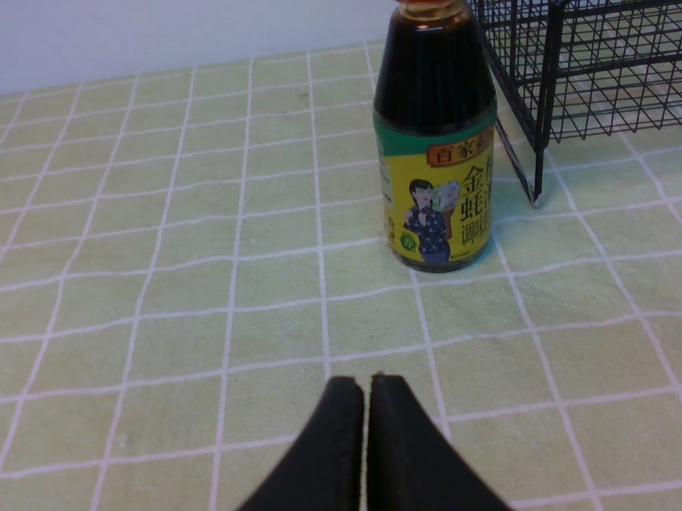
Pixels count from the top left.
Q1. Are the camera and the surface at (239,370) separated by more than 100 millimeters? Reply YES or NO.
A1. YES

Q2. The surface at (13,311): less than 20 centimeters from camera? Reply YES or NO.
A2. NO

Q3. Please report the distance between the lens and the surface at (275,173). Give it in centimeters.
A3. About 42.1 centimeters from the camera.

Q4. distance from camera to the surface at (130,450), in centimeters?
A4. The depth is 27.2 centimeters.

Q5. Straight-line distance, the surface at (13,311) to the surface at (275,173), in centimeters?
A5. Roughly 17.3 centimeters in a straight line.

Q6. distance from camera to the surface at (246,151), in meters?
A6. Somewhere near 0.444 meters.

